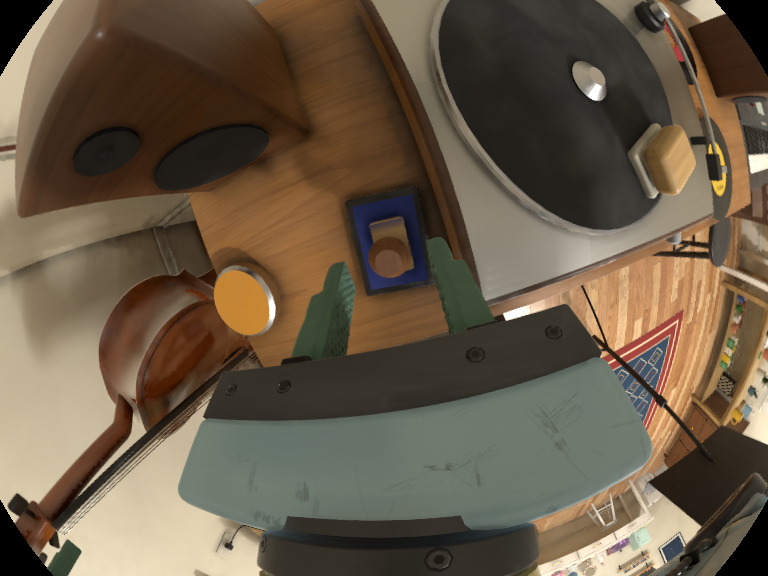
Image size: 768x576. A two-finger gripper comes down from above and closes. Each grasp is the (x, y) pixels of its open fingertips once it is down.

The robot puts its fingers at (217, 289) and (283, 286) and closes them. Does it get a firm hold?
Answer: Yes

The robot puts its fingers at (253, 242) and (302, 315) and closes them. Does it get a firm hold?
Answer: No

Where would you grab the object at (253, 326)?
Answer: [[228, 262], [273, 331]]

